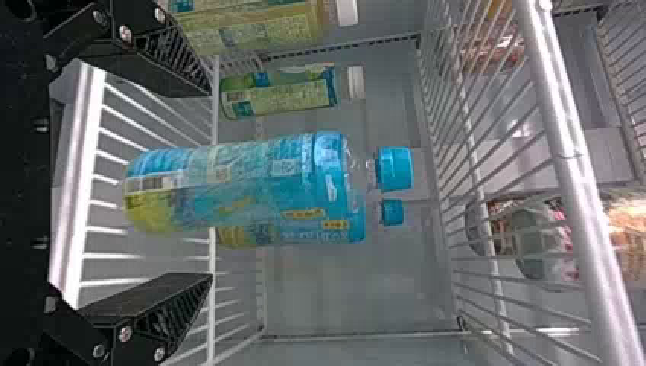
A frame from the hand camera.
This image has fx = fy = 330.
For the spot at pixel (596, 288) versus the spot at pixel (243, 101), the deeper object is the spot at pixel (243, 101).
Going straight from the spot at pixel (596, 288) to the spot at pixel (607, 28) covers 21.8 in.
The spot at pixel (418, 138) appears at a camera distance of 21.5 in.
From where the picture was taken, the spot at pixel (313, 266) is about 20.5 in away.
